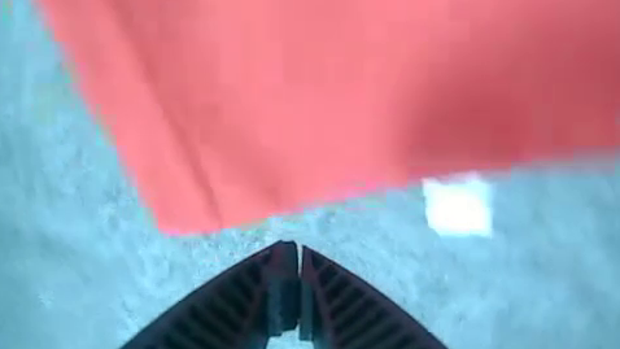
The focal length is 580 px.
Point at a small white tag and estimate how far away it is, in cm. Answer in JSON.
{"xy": [457, 206], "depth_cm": 18.9}
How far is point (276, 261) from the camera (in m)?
0.125
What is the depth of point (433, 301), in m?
0.209
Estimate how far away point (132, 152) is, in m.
0.184
